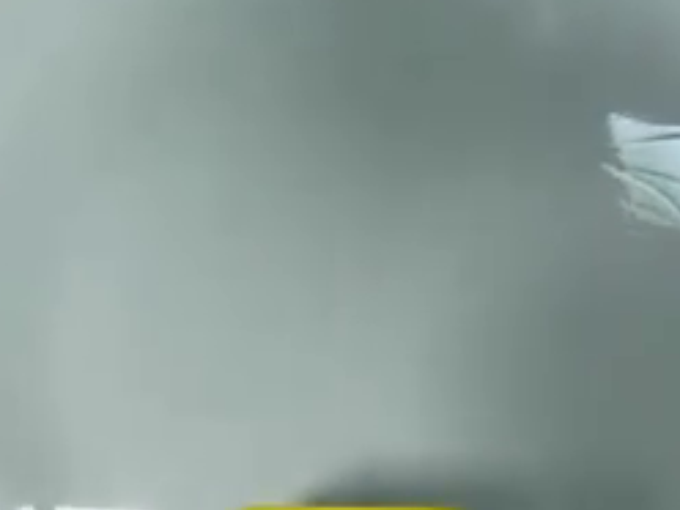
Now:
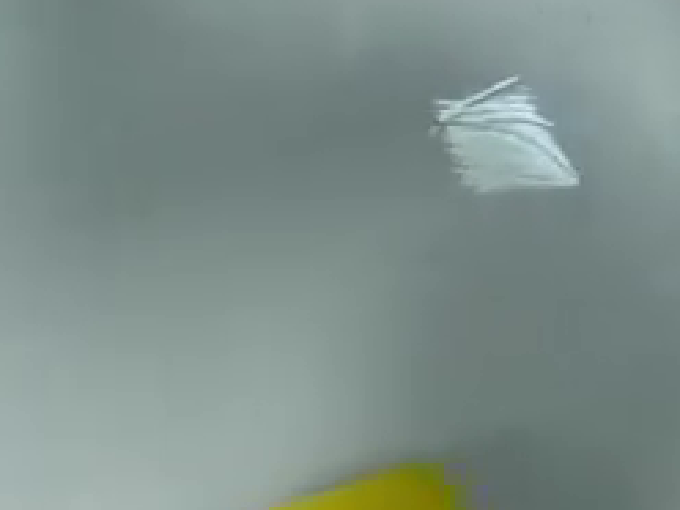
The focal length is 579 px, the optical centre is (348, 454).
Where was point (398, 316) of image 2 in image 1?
[484, 340]
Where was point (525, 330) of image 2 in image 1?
[618, 400]
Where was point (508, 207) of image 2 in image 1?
[645, 257]
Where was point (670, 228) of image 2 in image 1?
out of view
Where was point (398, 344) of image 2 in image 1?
[474, 371]
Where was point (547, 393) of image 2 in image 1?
[617, 478]
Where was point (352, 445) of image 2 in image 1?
[383, 466]
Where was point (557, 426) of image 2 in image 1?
out of view
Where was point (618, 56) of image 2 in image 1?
out of view
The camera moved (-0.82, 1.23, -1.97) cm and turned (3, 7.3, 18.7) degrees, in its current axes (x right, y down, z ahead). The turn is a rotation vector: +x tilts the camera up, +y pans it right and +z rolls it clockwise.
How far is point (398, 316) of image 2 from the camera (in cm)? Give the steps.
Match in image 1: (484, 340)
Lens distortion: small
With the camera's turn undone = (484, 340) rotated by (-3, -7.3, -18.7) degrees = (371, 348)
Disparity in y = 348 - 316 = 32 px
Pixels from centre = 348 - 454 = -106 px
Depth = (focal length * move down - pixels from centre * move ahead) / disparity = (579 * 1.23 - (-106) * (-1.97)) / 32 = (712.17 - 208.82) / 32 = 503.35 / 32 = 15.7 cm
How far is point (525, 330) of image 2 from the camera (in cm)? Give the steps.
Match in image 1: (618, 400)
Lens distortion: too large to triangulate
Depth by eye: about 17.1 cm
